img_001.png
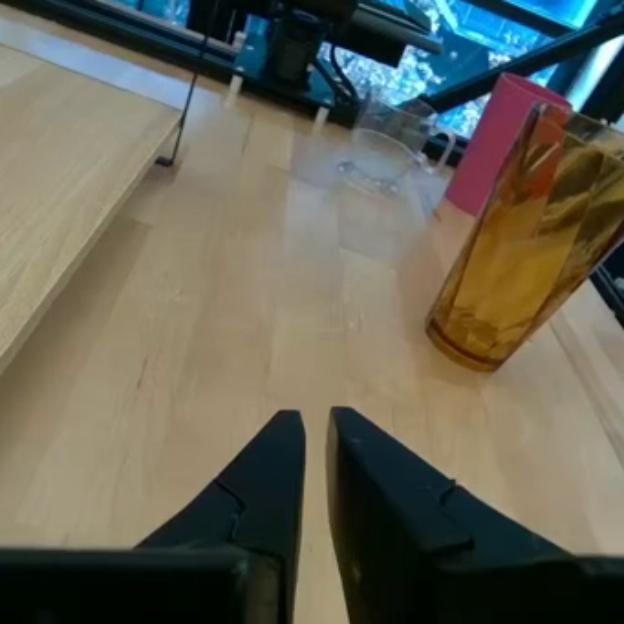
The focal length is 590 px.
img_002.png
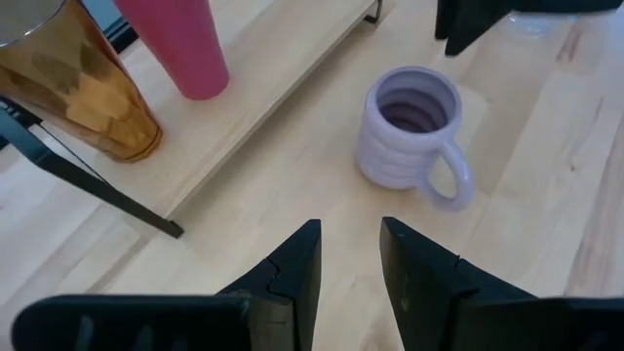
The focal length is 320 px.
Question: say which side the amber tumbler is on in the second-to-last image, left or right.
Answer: right

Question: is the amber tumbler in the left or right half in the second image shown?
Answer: left

